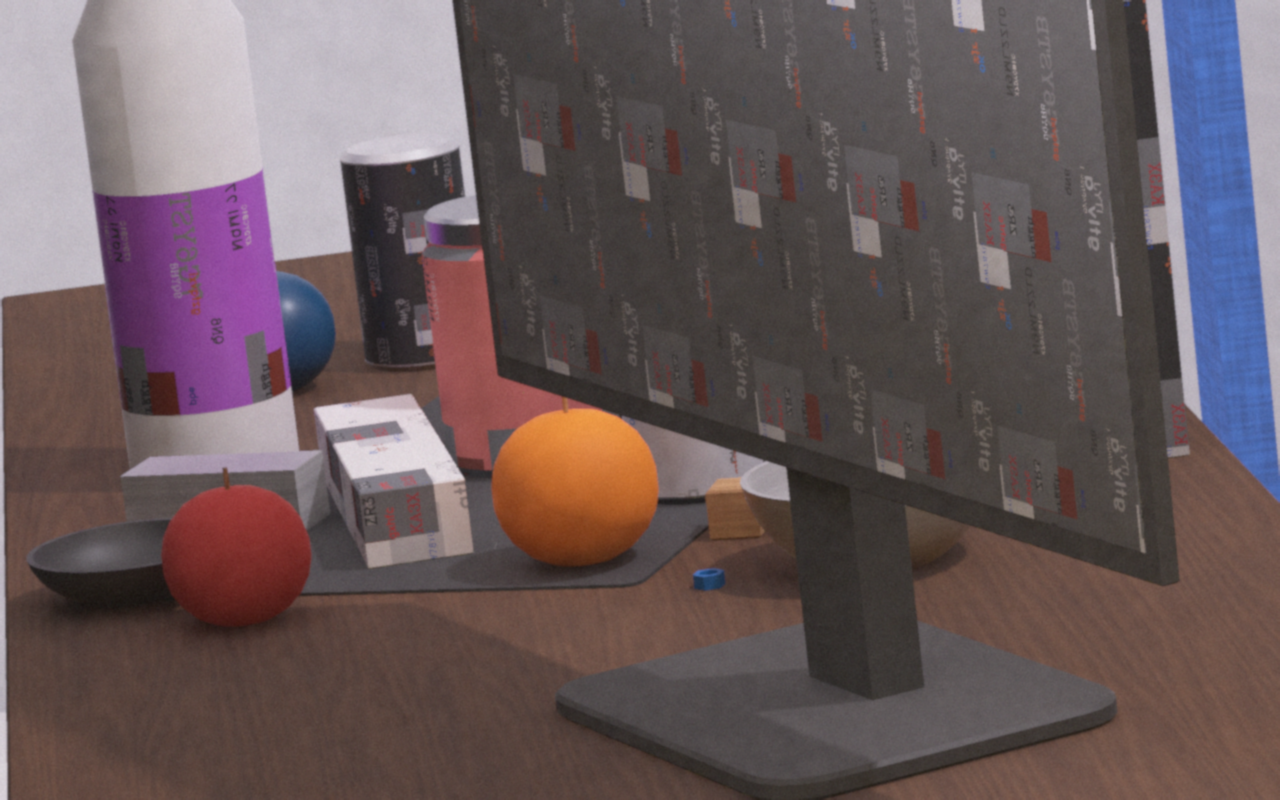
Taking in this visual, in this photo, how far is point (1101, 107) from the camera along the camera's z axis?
2.215 metres

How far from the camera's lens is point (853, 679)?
2.509 m

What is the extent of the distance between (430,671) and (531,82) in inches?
10.44

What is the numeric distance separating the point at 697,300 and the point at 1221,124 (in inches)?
74.86

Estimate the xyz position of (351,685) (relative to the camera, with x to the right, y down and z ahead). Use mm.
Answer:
(-128, 126, 2656)

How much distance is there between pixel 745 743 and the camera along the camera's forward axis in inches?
96.67

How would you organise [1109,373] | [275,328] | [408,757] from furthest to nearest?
[275,328]
[408,757]
[1109,373]

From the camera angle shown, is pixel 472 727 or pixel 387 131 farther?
pixel 387 131

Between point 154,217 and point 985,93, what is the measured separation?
84.0 centimetres

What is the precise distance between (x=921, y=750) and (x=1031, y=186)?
26.7 centimetres

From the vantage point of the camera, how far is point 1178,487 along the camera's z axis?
9.317 feet

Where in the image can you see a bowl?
[105, 564]

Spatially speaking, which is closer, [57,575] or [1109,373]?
[1109,373]

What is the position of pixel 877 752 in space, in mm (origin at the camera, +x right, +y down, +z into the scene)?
(96, 142, 2420)

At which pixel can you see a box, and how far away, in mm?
(393, 481), 2864 mm

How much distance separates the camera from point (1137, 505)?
2.249 metres

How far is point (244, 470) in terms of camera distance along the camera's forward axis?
9.671 ft

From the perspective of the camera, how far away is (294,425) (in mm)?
3104

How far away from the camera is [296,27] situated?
19.977ft
